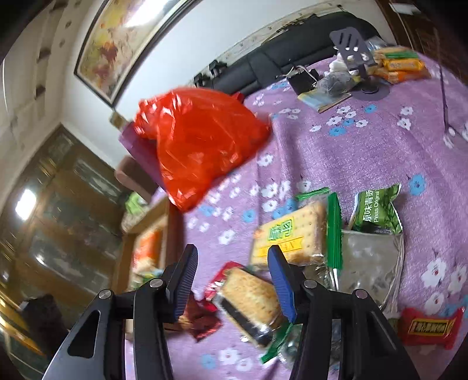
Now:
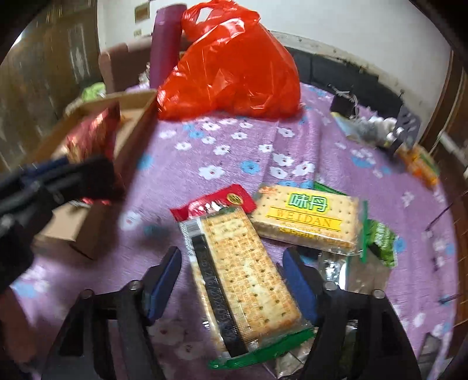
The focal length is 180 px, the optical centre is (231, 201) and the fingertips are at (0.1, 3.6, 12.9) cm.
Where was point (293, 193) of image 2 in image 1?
[270, 228]
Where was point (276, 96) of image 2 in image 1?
[238, 140]
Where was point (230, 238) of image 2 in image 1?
[236, 287]
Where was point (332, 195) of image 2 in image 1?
[296, 211]
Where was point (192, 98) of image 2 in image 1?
[190, 186]
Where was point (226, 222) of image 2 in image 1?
[231, 281]
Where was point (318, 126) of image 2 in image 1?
[285, 132]
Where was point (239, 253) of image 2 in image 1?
[242, 291]
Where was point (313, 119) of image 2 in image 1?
[279, 129]
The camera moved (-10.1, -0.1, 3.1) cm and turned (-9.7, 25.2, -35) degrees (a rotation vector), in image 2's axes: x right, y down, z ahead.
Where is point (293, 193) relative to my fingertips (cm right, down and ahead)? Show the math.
Same point in image 1: (270, 228)
Lens distortion: small
Corrected for the turn = (270, 228) rotated by (9.7, -25.2, 35) degrees = (181, 192)
Shift in x = 181 - 293 = -112 px
Pixels from centre = 181 - 231 = -50 px
Depth = (focal length * move right - pixels from centre * move ahead) / shift = (180 * (-10.1) - (-50) * 3.1) / (-112) = (-1818 - (-155)) / (-112) = -1663 / (-112) = 14.8 cm
Right of the camera: about 5.4 cm
Down from the camera: about -0.7 cm
Offset = (right, down, depth) - fingertips = (5.4, -0.7, 14.8) - (0.1, 3.6, 12.9) = (5.3, -4.3, 1.9) cm
Would closing now pinch that exact spot? no
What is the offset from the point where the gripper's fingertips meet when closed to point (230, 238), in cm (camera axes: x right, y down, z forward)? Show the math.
Same point in image 1: (236, 287)
Lens distortion: small
Corrected for the turn = (236, 287) rotated by (9.7, -25.2, 35) degrees = (112, 225)
Shift in x = 112 - 230 = -118 px
Pixels from centre = 112 - 231 = -119 px
Depth = (focal length * move right - pixels from centre * move ahead) / shift = (180 * (-10.1) - (-119) * 3.1) / (-118) = (-1818 - (-368.9)) / (-118) = -1449.1 / (-118) = 12.3 cm
Right of the camera = (x - centre x) * depth / focal length = (230 - 231) * 12.3 / 180 = -0.1 cm
Down from the camera = (y - centre y) * depth / focal length = (238 - 201) * 12.3 / 180 = 2.5 cm
Offset = (right, down, depth) - fingertips = (-0.1, 2.5, 12.3) - (0.1, 3.6, 12.9) = (-0.2, -1.1, -0.6) cm
Would closing now pinch that exact spot? maybe
